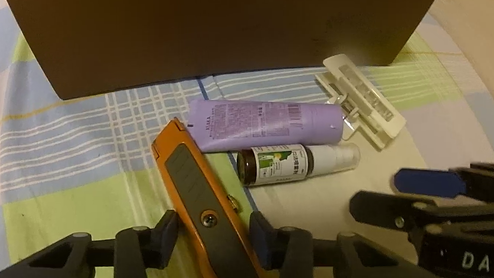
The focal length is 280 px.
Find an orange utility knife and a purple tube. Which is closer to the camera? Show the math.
Orange utility knife: at (225, 256), depth ~ 14.2 cm
Purple tube: at (219, 126), depth ~ 19.1 cm
Comparison: 14.2 < 19.1
Closer: orange utility knife
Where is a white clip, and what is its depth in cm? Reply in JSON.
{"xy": [367, 109], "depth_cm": 18.7}
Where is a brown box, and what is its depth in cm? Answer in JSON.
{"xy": [139, 14], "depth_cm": 15.2}
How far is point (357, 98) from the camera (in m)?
0.190
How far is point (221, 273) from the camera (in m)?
0.137
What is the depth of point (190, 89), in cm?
21.8
